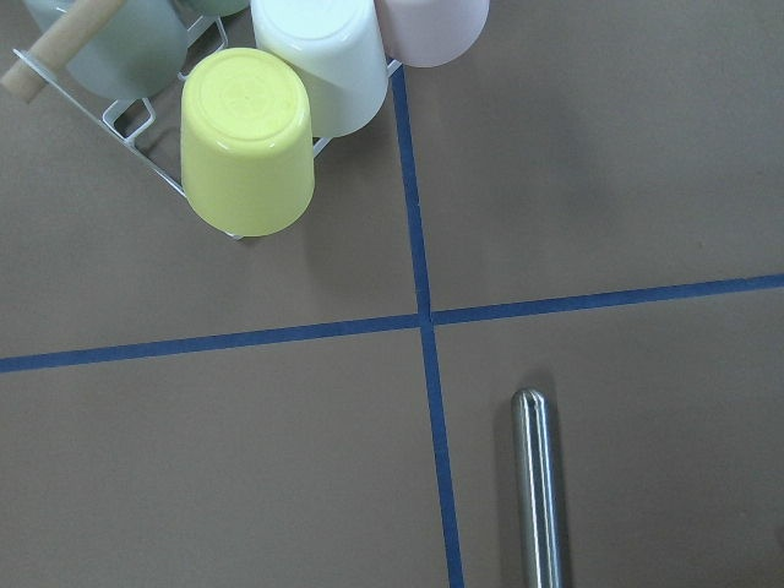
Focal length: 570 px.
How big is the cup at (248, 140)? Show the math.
Real size ≈ 9.7 cm
Edge pixels: (248, 48), (248, 235)
Apparent size = 235 − 48 = 187 px
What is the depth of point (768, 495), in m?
0.396
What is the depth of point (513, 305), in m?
0.408
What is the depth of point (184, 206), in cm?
41.3
